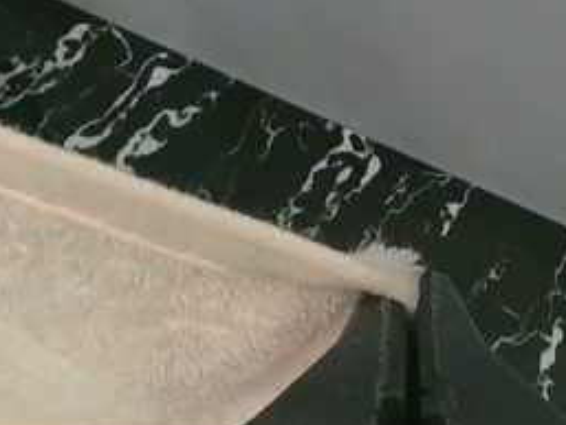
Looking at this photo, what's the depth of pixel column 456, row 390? Its depth is about 9.1 centimetres.
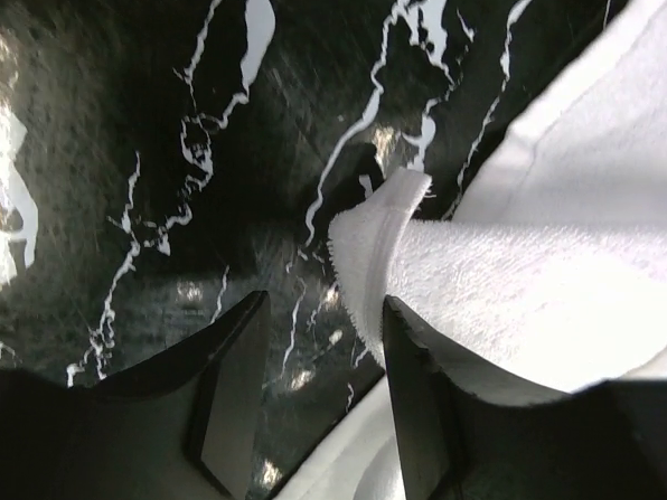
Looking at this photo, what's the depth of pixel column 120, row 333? Its depth is about 14.9 centimetres.
